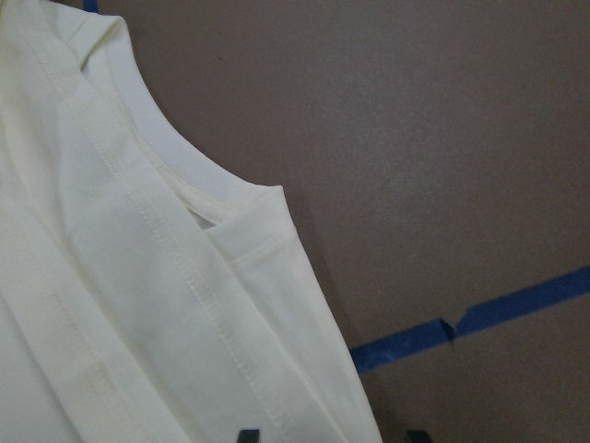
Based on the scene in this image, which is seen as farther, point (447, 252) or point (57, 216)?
point (57, 216)

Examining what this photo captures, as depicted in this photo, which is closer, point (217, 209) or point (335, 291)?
point (335, 291)

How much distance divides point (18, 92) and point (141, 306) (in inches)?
6.67

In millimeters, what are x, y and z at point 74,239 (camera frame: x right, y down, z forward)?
(-113, 10, 216)

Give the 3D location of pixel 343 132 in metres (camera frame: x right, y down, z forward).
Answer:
(0.025, -0.046, 0.224)

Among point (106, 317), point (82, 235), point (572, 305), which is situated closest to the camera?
point (572, 305)

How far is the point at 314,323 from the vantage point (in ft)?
0.585

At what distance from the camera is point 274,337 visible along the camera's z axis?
17.9 cm

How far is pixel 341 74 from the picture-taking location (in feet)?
0.786

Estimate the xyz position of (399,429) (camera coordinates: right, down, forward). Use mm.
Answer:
(40, 80, 163)

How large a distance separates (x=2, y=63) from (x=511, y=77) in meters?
0.309

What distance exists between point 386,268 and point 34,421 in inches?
6.52

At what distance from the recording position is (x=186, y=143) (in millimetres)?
232

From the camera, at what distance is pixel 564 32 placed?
0.230 metres

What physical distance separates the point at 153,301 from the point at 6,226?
10.1cm

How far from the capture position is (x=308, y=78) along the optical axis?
0.792 ft

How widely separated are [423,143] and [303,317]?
4.17 inches

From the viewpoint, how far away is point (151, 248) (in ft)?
0.679

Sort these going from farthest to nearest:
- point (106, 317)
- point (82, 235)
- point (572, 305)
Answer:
point (82, 235), point (106, 317), point (572, 305)

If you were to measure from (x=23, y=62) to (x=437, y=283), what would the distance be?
0.283 m

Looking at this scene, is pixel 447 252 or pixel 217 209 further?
pixel 217 209

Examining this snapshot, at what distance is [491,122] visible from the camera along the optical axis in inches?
8.43

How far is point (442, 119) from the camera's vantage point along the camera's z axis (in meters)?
0.218
